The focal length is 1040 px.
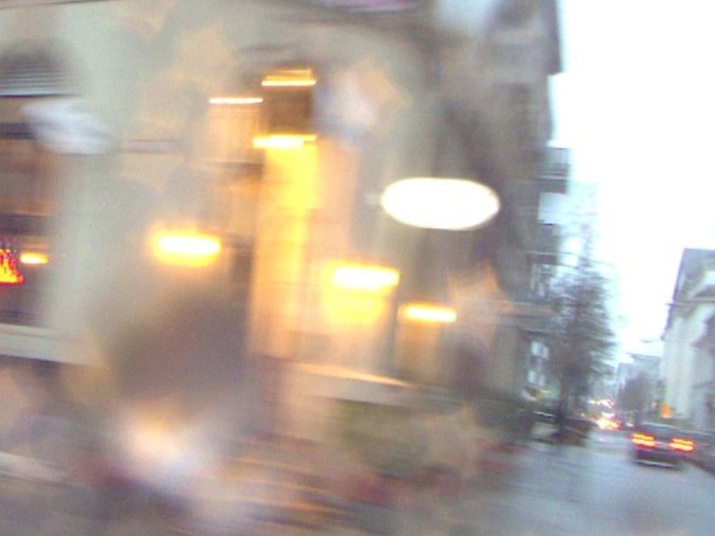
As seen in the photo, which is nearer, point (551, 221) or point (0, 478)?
point (551, 221)

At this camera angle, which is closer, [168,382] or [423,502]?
[168,382]

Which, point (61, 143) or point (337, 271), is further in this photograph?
point (337, 271)

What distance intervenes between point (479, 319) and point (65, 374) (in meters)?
14.7

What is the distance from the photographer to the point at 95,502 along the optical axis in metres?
9.47

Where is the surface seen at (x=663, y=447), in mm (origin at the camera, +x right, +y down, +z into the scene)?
(11255, 6589, 41326)

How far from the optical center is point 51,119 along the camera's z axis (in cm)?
1116

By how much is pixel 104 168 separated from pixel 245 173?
247 cm

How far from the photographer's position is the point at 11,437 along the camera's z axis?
1198 cm

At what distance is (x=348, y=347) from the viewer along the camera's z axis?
490 inches

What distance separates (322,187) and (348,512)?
12.3 feet

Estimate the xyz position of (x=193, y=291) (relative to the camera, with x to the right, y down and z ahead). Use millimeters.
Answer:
(-1832, 243, 11547)

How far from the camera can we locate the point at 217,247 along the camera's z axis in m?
13.7

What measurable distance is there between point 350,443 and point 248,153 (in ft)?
13.2

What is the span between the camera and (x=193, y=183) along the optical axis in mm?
11604

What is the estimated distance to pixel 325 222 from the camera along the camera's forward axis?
12.7 meters

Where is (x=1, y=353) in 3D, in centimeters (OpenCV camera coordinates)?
(-425, 96, 1203)

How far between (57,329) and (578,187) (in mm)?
5907

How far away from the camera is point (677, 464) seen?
41675 millimetres

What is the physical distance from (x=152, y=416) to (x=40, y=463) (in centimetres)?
244

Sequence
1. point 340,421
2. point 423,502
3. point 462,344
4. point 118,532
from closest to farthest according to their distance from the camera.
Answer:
1. point 118,532
2. point 340,421
3. point 423,502
4. point 462,344

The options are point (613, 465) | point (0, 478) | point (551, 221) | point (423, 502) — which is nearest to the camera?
point (551, 221)

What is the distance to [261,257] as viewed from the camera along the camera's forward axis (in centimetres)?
1393
